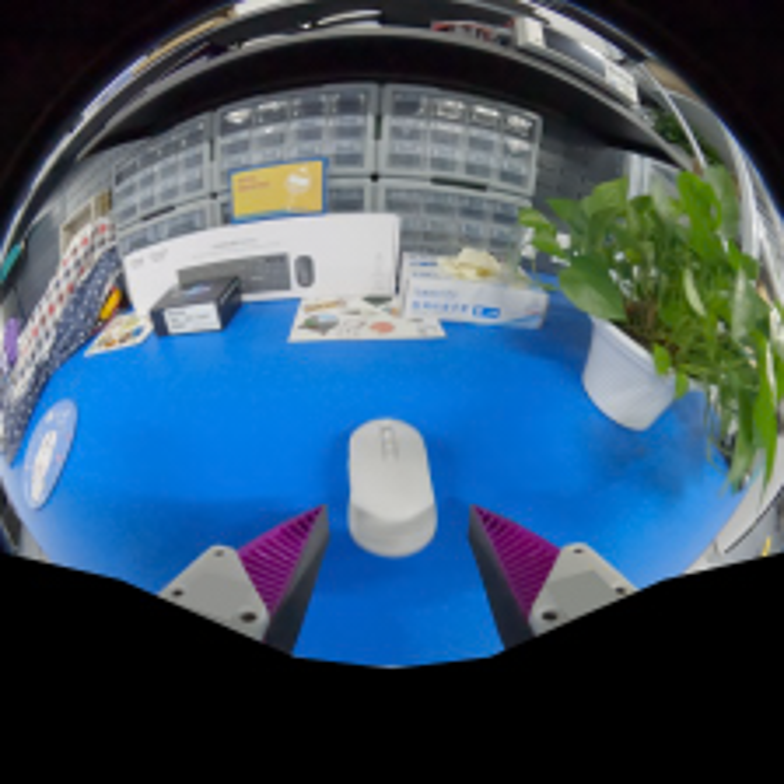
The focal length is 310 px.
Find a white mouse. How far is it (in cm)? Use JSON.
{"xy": [390, 505], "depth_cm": 19.3}
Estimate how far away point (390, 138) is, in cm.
35.7
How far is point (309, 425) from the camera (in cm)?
28.0
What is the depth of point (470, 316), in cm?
43.3
